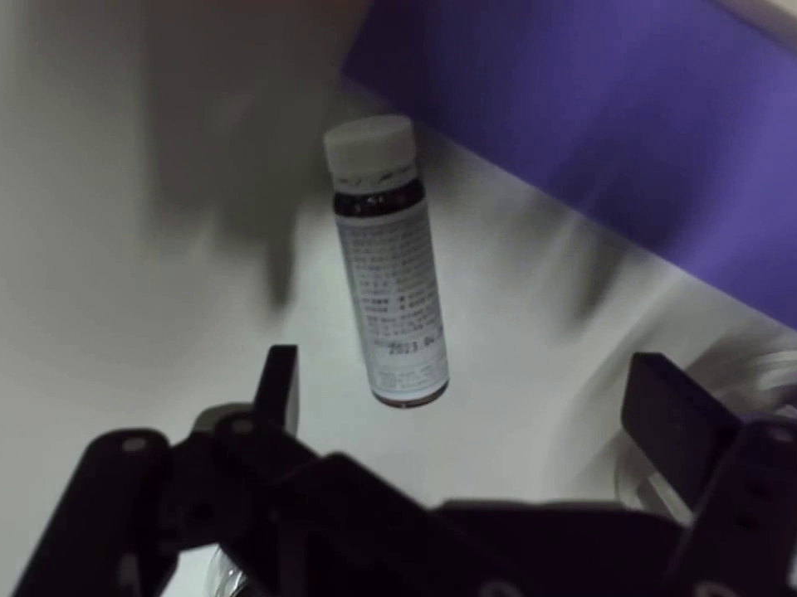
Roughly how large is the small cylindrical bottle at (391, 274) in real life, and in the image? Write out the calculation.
True size: about 8.1 cm
Endpoints: (364, 119), (415, 405)
Apparent size = sqrt((415 - 364)^2 + (405 - 119)^2) = 291 px
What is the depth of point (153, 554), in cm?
10.7
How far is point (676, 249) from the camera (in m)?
0.177
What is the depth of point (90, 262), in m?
0.173
